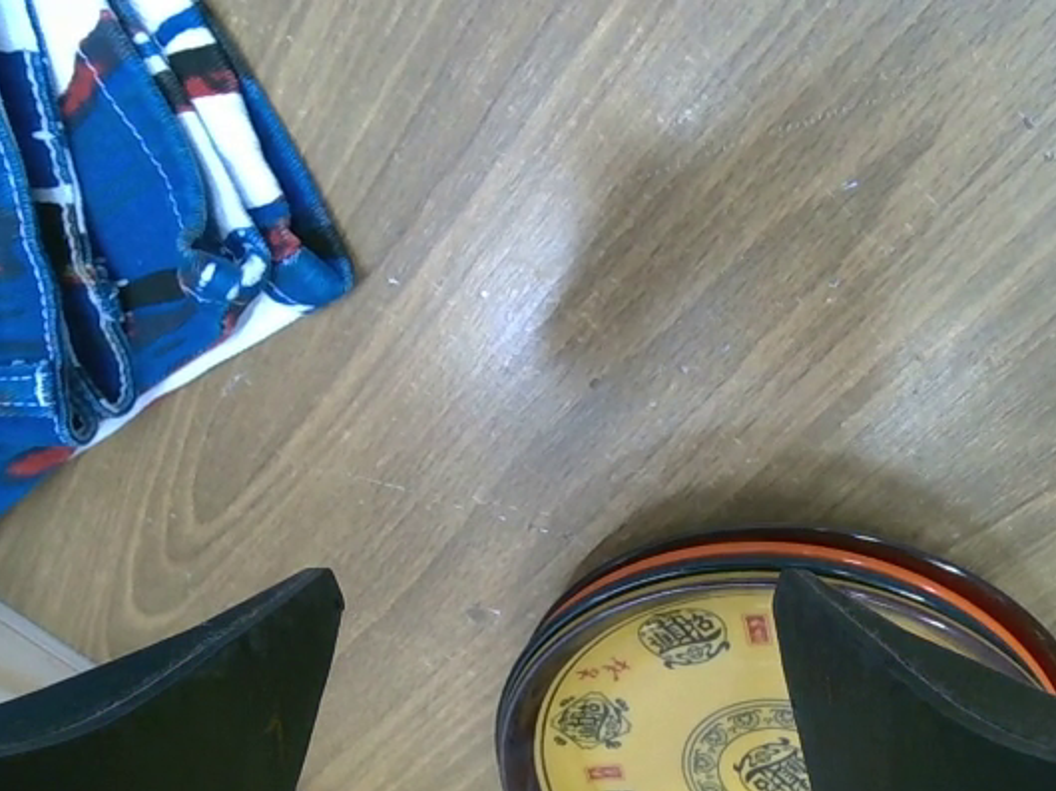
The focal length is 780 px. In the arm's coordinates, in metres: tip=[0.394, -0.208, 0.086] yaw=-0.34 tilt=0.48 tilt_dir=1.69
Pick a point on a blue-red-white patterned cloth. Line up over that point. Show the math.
Blue-red-white patterned cloth: at (140, 230)
Spot straight below the gripper: (621, 451)
Gap right in the image ≈ -0.124 m
Gap up in the image ≈ 0.056 m
Image right, in the arm's axes = (cos(yaw), sin(yaw)) = (cos(-0.34), sin(-0.34)) = (0.943, -0.333)
Image up, in the arm's axes = (-sin(yaw), cos(yaw)) = (0.333, 0.943)
Move = gap right · image right + gap up · image up = -0.124 · (0.943, -0.333) + 0.056 · (0.333, 0.943) = (-0.098, 0.094) m
New position = tip + move = (0.394, -0.208) + (-0.098, 0.094) = (0.296, -0.114) m
Distance to move = √((-0.098)² + 0.094²) = 0.136 m
Lined up before the move (within 0.02 m)? 0.136 ≥ 0.02, so no
